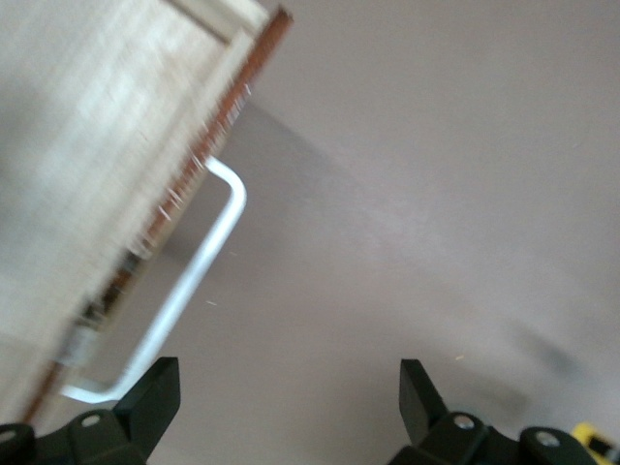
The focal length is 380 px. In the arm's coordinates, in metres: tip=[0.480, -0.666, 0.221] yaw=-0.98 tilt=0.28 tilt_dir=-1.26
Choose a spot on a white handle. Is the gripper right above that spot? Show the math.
White handle: pixel (89, 391)
Where the gripper would land: (242, 262)
Gap right in the picture ≈ -0.155 m
Gap up in the picture ≈ -0.116 m
Picture right, in the arm's axes = (cos(yaw), sin(yaw)) = (cos(-0.98), sin(-0.98)) = (0.557, -0.830)
Picture up, in the arm's axes = (-sin(yaw), cos(yaw)) = (0.830, 0.557)
Move = gap right * picture right + gap up * picture up = -0.155 * (0.557, -0.830) + (-0.116) * (0.830, 0.557) = (-0.183, 0.064) m
New position = tip + move = (0.480, -0.666) + (-0.183, 0.064) = (0.297, -0.602) m
Length of the move = sqrt((-0.183)^2 + 0.064^2) = 0.194 m
Lined up (within 0.02 m)? 0.194 >= 0.02, so no
